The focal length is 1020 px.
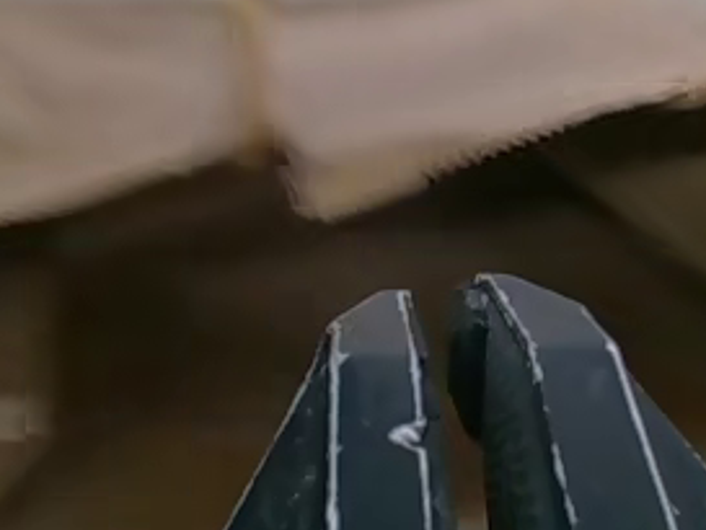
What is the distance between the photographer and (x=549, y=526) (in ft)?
0.215

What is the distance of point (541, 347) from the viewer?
79mm

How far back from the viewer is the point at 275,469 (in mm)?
70

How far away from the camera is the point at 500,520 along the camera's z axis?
7.5 centimetres

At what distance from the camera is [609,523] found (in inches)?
2.54

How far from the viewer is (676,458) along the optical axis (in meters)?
0.070

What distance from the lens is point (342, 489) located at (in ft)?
0.218

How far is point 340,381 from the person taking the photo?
76mm

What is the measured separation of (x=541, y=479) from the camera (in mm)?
69
